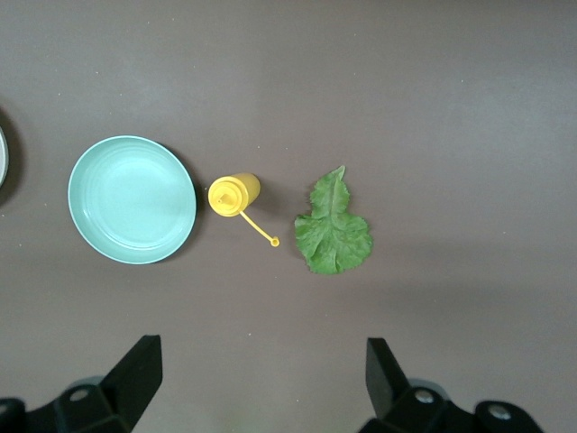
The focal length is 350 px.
To slide the green lettuce leaf until it touches the yellow squeeze bottle at (231, 193), which way, left or right, must the green lettuce leaf be pushed as seen in the image? -> left
If the yellow squeeze bottle at (231, 193) is tapped gently on its right side as the camera sees it, so it shifts a bit, are the green lettuce leaf and the yellow squeeze bottle at (231, 193) closer together or further apart afterwards? -> further apart
